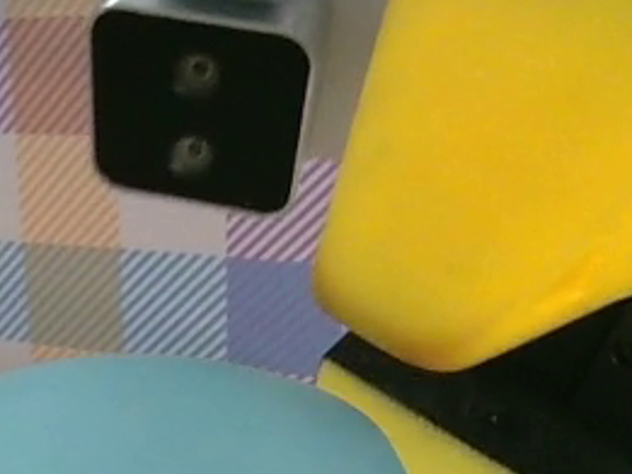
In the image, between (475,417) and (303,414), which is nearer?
(303,414)

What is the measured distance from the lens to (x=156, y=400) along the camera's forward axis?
0.248 ft

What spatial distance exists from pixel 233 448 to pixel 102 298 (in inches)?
27.42

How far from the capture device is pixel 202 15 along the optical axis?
6.60 inches

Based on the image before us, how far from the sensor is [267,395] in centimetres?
8.1

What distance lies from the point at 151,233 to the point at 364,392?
1.875 feet

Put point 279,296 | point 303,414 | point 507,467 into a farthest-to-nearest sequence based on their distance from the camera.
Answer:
1. point 279,296
2. point 507,467
3. point 303,414

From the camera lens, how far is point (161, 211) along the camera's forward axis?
2.358 ft

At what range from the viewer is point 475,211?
0.081 m

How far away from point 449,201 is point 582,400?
10.4 centimetres

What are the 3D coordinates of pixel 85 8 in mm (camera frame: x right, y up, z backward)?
(-170, 169, -699)

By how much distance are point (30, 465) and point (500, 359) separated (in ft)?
0.415

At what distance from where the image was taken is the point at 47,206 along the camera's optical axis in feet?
2.431

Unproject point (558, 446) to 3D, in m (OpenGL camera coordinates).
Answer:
(0.041, -0.036, -0.169)

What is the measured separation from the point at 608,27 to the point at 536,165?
0.038 ft

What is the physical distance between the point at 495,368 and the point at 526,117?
0.105 meters

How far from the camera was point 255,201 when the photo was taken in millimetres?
186

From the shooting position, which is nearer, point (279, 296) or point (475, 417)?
point (475, 417)

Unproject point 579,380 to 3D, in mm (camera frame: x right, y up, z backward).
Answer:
(45, -26, -175)

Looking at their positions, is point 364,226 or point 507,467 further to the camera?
point 507,467

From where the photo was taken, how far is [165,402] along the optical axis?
0.076m

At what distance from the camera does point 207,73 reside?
17.3 centimetres

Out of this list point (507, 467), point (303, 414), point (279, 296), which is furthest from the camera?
point (279, 296)
